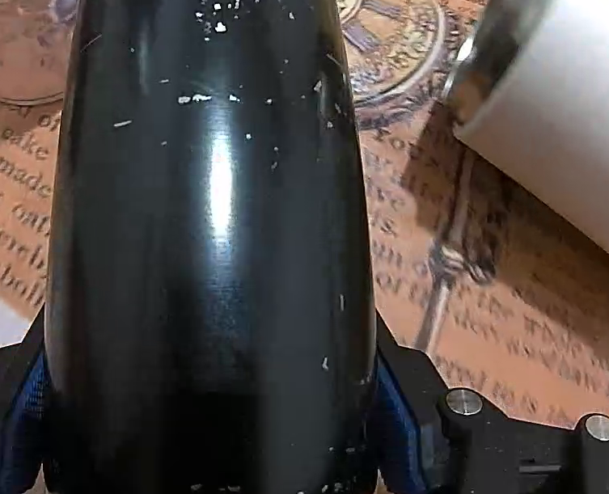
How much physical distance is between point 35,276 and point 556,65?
6.39 inches

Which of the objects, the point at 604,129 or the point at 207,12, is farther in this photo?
the point at 604,129

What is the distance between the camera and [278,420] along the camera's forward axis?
7.0 cm

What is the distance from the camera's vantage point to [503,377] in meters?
0.16

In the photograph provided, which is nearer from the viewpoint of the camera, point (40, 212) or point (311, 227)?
point (311, 227)

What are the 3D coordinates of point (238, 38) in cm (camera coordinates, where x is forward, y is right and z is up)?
(7.9, -1.1, 3.5)

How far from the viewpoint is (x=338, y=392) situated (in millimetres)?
77

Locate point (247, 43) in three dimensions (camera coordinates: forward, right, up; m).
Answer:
(0.079, -0.009, 0.034)

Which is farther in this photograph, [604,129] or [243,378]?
[604,129]

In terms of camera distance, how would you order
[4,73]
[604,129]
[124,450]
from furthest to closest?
[4,73], [604,129], [124,450]

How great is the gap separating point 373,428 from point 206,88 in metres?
0.07

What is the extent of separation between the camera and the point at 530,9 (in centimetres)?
10.2

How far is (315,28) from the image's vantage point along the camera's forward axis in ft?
0.29

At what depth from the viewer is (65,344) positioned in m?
0.07

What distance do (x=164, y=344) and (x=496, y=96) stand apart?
99mm

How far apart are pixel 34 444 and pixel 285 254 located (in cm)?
5.7

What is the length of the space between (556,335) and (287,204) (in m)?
0.13

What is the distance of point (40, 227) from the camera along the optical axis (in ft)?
0.49

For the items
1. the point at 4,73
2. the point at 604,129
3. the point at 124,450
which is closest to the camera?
the point at 124,450

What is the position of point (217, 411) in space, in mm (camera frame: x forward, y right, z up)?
(68, -11, -24)

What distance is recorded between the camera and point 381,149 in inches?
6.52

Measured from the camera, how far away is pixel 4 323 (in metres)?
0.14
